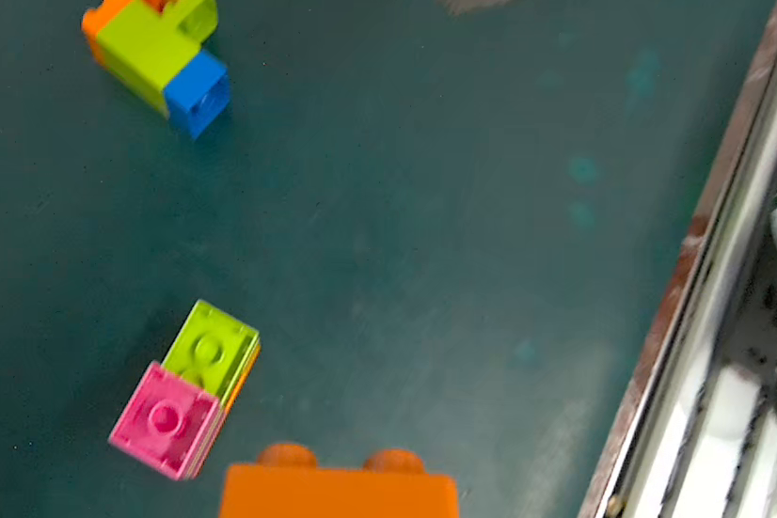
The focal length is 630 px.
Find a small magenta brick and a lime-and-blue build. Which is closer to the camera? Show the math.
Small magenta brick: pixel (168, 422), depth: about 26.1 cm
Lime-and-blue build: pixel (150, 26), depth: about 34.2 cm
Compare the depths: 26.1 < 34.2
Closer: small magenta brick
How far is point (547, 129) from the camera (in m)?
0.384
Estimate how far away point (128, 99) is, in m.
0.359
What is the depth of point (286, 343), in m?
0.324
